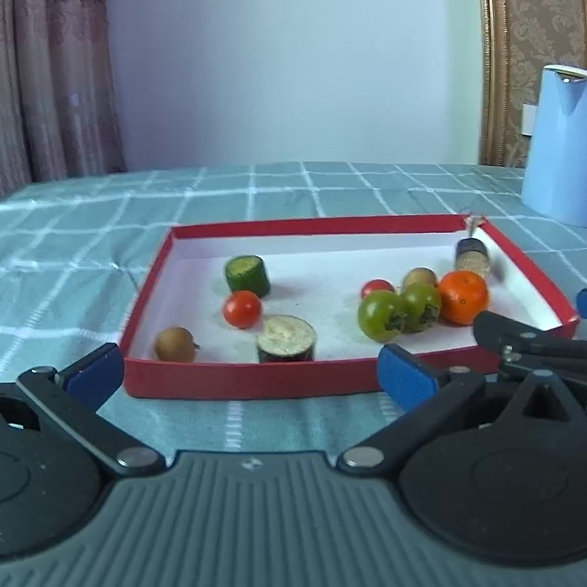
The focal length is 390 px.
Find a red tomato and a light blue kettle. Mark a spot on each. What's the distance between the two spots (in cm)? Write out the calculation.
Red tomato: pixel (243, 307), depth ~ 26.8 cm
Light blue kettle: pixel (565, 176), depth ~ 41.3 cm
Gap in the image plane ~ 48.3 cm
Depth gap = 41.3 - 26.8 = 14.5 cm
Distance = sqrt(gap in the image plane**2 + depth gap**2) = sqrt(48.3**2 + 14.5**2) = 50.4 cm
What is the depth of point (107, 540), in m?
0.040
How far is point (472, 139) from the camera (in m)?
1.006
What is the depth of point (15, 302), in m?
0.314
